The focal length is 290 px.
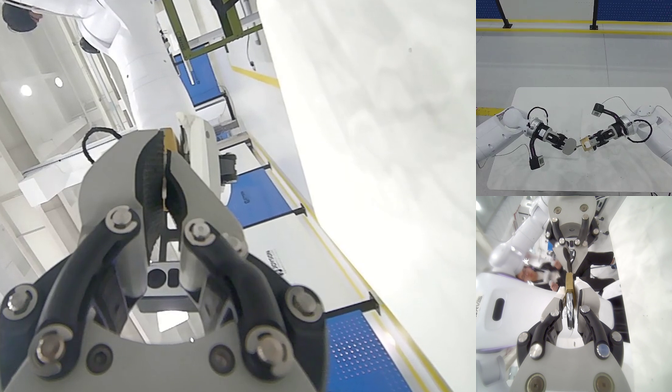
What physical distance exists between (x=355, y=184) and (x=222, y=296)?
1.591 feet

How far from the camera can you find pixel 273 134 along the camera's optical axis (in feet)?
13.368

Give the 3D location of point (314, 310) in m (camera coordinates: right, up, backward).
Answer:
(0.019, -0.029, -0.082)

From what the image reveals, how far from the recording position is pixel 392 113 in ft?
1.155

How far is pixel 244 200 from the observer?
440.8cm

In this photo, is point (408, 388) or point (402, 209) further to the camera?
point (408, 388)

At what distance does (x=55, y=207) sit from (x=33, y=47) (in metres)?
2.681

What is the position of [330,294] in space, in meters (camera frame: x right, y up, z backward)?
(0.781, -0.849, -2.867)

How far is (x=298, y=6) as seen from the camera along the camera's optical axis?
0.437m

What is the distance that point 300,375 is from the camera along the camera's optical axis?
6.6 cm

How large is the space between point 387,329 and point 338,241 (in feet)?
7.166

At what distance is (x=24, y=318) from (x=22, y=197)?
4.165 m

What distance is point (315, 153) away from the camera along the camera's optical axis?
0.649m

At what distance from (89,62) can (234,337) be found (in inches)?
232.85

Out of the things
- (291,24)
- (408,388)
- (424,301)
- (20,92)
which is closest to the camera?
(424,301)

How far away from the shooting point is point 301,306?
0.082 metres

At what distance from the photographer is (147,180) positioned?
107 millimetres

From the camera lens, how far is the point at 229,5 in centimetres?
149.5

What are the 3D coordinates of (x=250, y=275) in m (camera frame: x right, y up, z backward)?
(0.003, -0.021, -0.081)

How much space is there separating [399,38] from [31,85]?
16.622ft

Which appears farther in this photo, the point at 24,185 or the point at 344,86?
the point at 24,185

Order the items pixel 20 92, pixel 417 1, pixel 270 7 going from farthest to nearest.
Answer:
pixel 20 92, pixel 270 7, pixel 417 1

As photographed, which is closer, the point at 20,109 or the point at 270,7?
the point at 270,7
